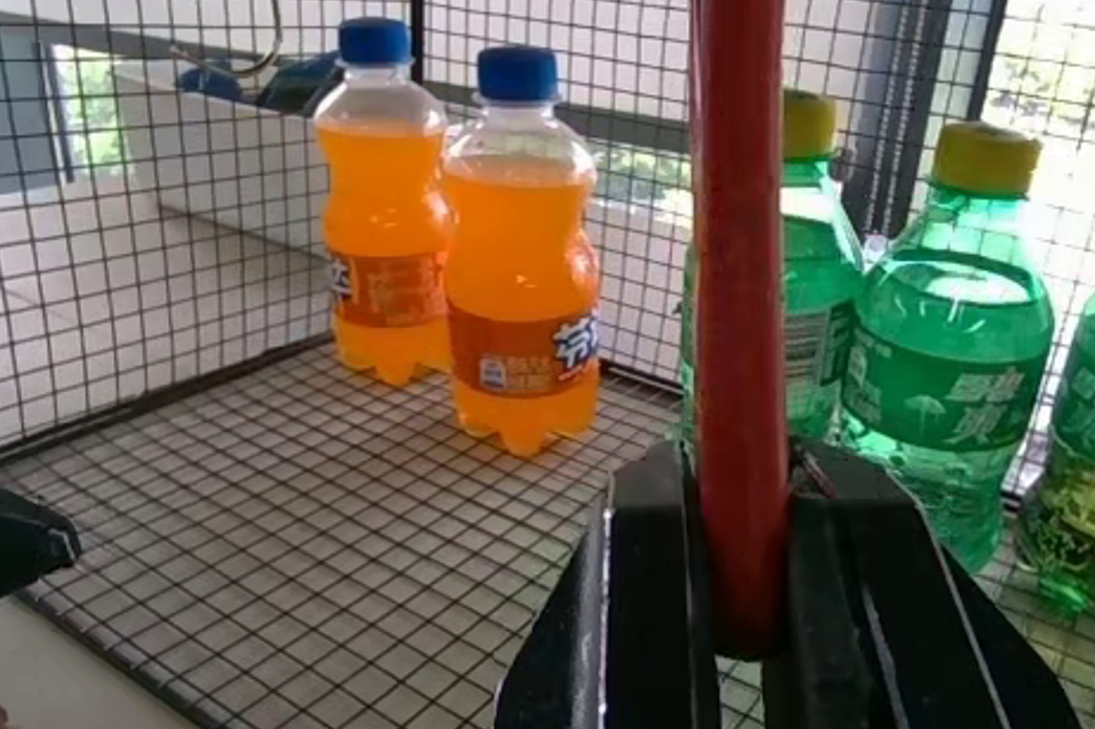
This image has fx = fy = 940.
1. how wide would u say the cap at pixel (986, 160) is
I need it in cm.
~2.0 cm
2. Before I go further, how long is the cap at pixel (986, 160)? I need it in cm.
~2.9 cm
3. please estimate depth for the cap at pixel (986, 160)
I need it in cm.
~27.2 cm
